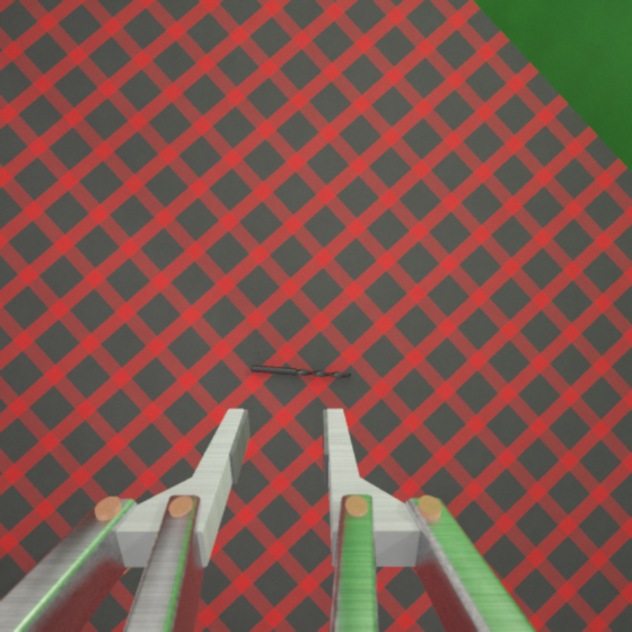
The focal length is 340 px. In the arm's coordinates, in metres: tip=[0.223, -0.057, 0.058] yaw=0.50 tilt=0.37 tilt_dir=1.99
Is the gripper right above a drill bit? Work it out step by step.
Drill bit: pixel (296, 371)
Spot straight below the gripper: (297, 370)
Gap right in the picture ≈ 0.000 m
Gap up in the picture ≈ -0.001 m
Picture right, in the arm's axes = (cos(yaw), sin(yaw)) = (cos(0.50), sin(0.50)) = (0.878, 0.479)
Picture up, in the arm's axes = (-sin(yaw), cos(yaw)) = (-0.479, 0.878)
Move = gap right × picture right + gap up × picture up = 0.000 × (0.878, 0.479) + (-0.001) × (-0.479, 0.878) = (0.000, -0.001) m
Target = tip + move = (0.223, -0.057) + (0.000, -0.001) = (0.223, -0.058) m
Length of the move = √(0.000² + (-0.001)²) = 0.001 m
Lined up (within 0.02 m)? 0.001 < 0.02, so yes
